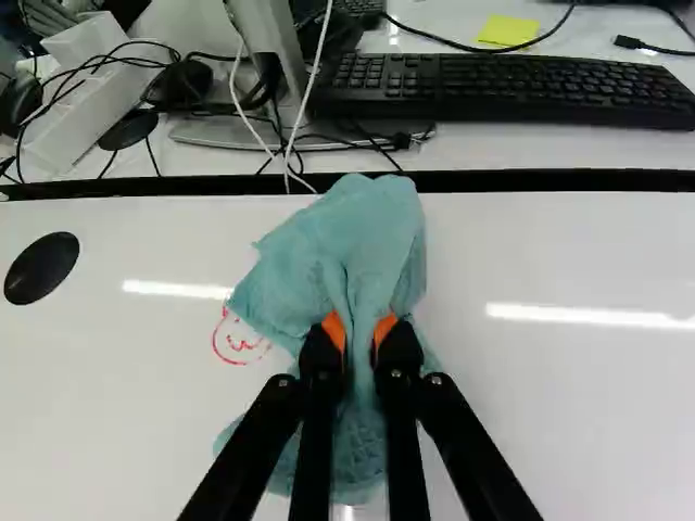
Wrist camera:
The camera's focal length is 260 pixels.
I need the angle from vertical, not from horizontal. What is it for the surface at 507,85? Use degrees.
84

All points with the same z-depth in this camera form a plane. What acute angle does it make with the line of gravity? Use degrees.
61

